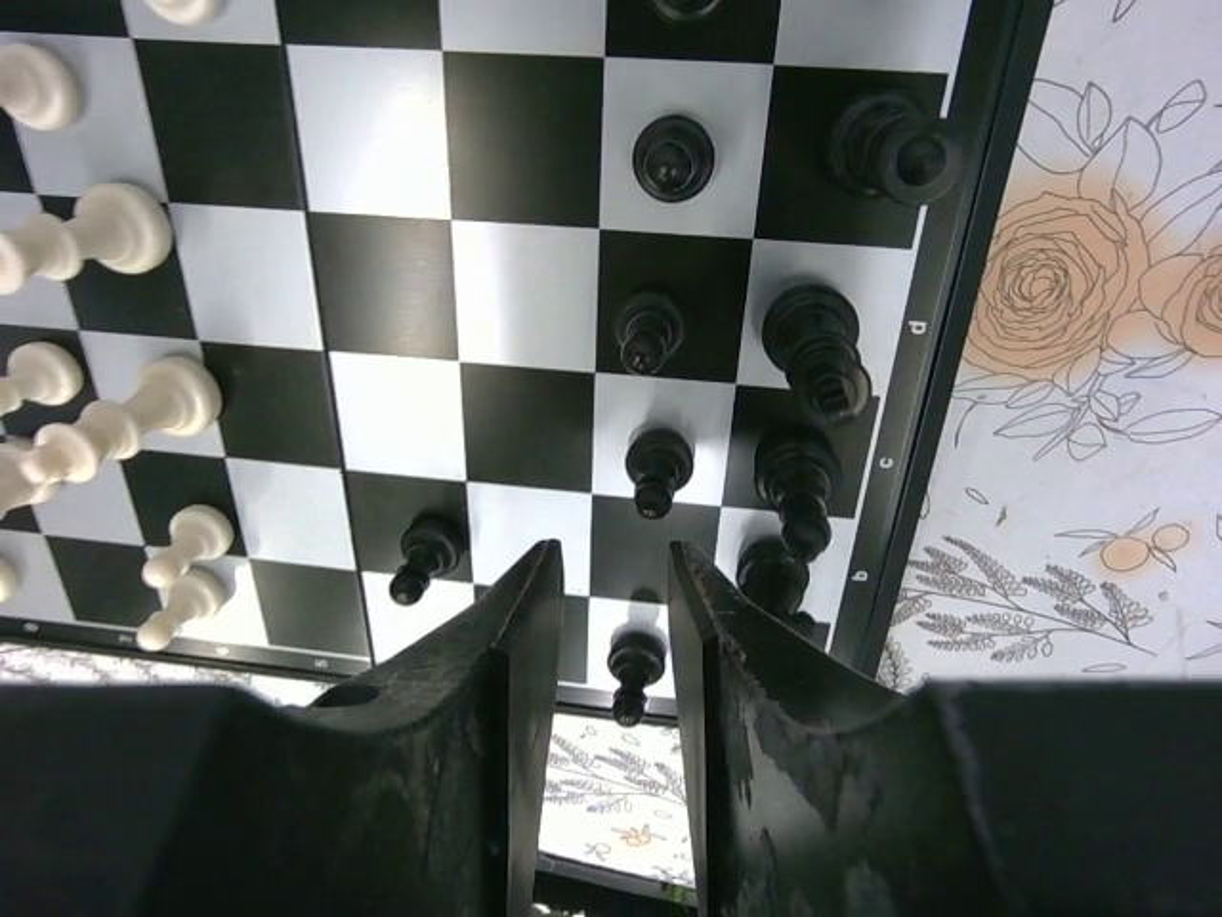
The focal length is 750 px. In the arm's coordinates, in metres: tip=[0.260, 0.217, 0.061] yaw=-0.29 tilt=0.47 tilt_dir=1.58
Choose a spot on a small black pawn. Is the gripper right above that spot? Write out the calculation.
Small black pawn: pixel (434, 543)
Spot straight below the gripper: (627, 506)
Error right in the picture ≈ -0.050 m
Error up in the picture ≈ -0.017 m
Picture right, in the arm's axes = (cos(yaw), sin(yaw)) = (cos(-0.29), sin(-0.29)) = (0.958, -0.286)
Picture up, in the arm's axes = (-sin(yaw), cos(yaw)) = (0.286, 0.958)
Move = error right × picture right + error up × picture up = -0.050 × (0.958, -0.286) + (-0.017) × (0.286, 0.958) = (-0.053, -0.002) m
New position = tip + move = (0.260, 0.217) + (-0.053, -0.002) = (0.207, 0.215) m
Distance to move = √((-0.053)² + (-0.002)²) = 0.053 m
Lined up (within 0.02 m)? 0.053 ≥ 0.02, so no
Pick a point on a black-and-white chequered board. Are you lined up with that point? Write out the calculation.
Black-and-white chequered board: pixel (417, 228)
Spot straight below the gripper: (627, 506)
Error right in the picture ≈ -0.046 m
Error up in the picture ≈ 0.060 m
Picture right, in the arm's axes = (cos(yaw), sin(yaw)) = (cos(-0.29), sin(-0.29)) = (0.958, -0.286)
Picture up, in the arm's axes = (-sin(yaw), cos(yaw)) = (0.286, 0.958)
Move = error right × picture right + error up × picture up = -0.046 × (0.958, -0.286) + 0.060 × (0.286, 0.958) = (-0.027, 0.071) m
New position = tip + move = (0.260, 0.217) + (-0.027, 0.071) = (0.233, 0.288) m
Distance to move = √((-0.027)² + 0.071²) = 0.076 m
Lined up (within 0.02 m)? 0.076 ≥ 0.02, so no
